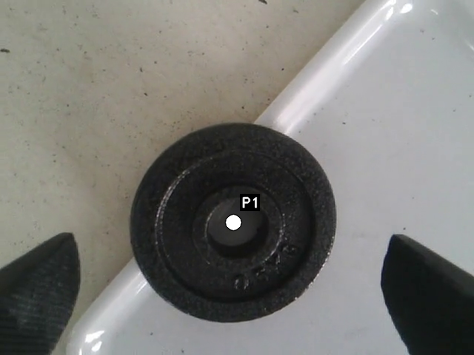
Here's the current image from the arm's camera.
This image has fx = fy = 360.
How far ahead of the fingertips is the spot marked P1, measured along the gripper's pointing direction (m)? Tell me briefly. Looks like 0.051m.
